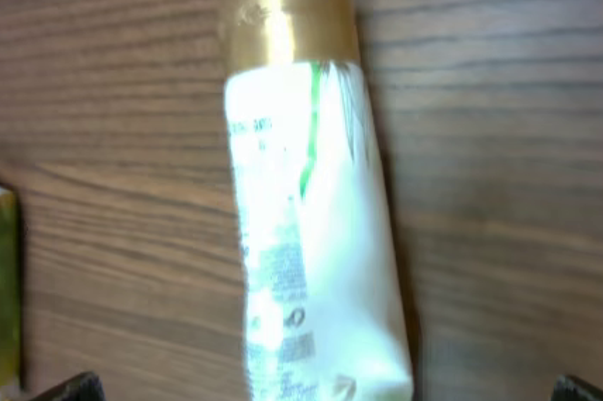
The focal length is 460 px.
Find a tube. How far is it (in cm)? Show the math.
Location: (330, 374)
Edges: (242, 242), (389, 230)
Size in pixels = √((389 - 242)² + (242 - 230)²) = 147 px
Actual size ≈ 5.1 cm
Depth = focal length · actual size / size in pixels = 460 · 5.1 / 147 = 16.0 cm
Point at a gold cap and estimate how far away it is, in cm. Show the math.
Location: (286, 20)
Edges: (218, 31), (353, 17)
Size in pixels = √((353 - 218)² + (31 - 17)²) = 136 px
Actual size ≈ 4.5 cm
Depth = focal length · actual size / size in pixels = 460 · 4.5 / 136 = 15.2 cm
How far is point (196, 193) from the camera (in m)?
0.21
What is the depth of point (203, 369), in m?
0.23
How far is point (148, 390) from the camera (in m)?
0.25
